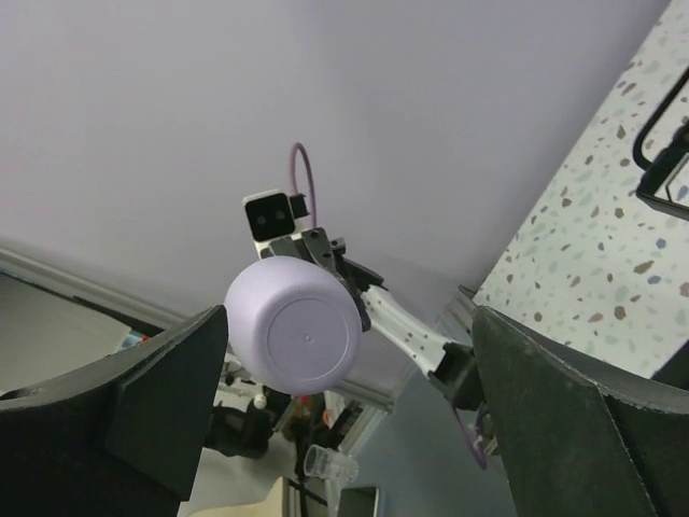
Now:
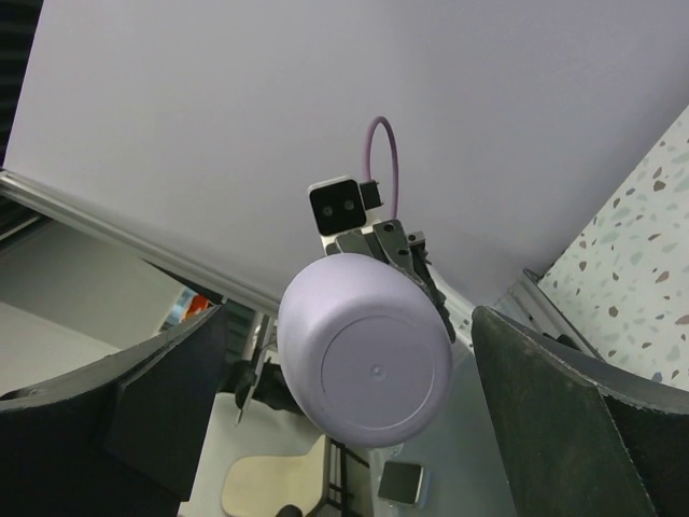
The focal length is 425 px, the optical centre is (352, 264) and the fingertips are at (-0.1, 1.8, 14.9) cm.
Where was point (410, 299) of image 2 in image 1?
[331, 287]
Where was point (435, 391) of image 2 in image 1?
[349, 350]
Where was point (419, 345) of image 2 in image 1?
[337, 319]
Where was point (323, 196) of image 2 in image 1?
[257, 207]
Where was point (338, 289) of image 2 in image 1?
[276, 279]
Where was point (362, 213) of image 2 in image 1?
[291, 222]
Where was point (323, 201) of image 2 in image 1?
[257, 212]
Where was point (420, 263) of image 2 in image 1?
[341, 264]
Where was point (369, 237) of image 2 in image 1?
[298, 242]
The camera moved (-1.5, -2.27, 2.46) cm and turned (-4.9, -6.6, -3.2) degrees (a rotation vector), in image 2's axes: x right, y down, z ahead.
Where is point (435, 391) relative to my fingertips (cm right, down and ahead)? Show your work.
In image 1: (349, 350)
Lens distortion: small
With the camera's turn undone = (349, 350) rotated by (4.9, 6.6, 3.2) degrees = (394, 314)
Shift in y = 314 - 391 = -77 px
Pixels from centre = 314 - 264 = 50 px
Depth = (focal length * move down - pixels from centre * move ahead) / shift = (425 * (-2.27) - 50 * 2.46) / (-77) = (-964.75 - 123) / (-77) = -1087.75 / (-77) = 14.1 cm
Right of the camera = (x - centre x) * depth / focal length = (435 - 352) * 14.1 / 425 = 2.8 cm
Down from the camera = (y - centre y) * depth / focal length = (391 - 264) * 14.1 / 425 = 4.2 cm
From the fingertips = (right, down, depth) - fingertips = (2.8, 4.2, 14.1) - (-0.1, 1.8, 14.9) = (2.9, 2.4, -0.8) cm
Between the fingers? maybe
